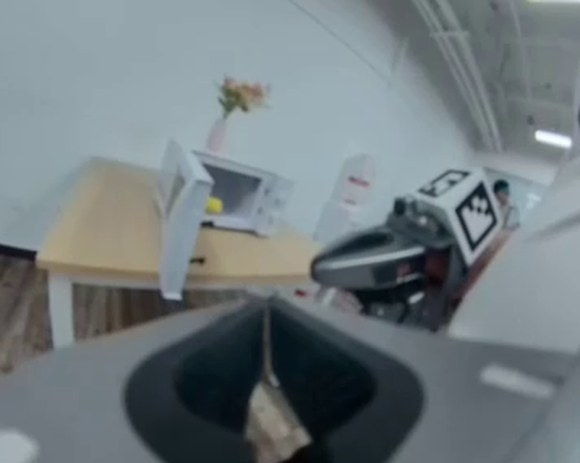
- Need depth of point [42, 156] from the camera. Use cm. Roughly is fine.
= 87
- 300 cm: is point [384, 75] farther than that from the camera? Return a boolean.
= false
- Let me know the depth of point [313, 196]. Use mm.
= 2143
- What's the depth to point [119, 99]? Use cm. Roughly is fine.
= 98
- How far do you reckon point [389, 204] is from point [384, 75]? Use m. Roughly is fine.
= 1.56
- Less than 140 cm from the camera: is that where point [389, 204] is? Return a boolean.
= false
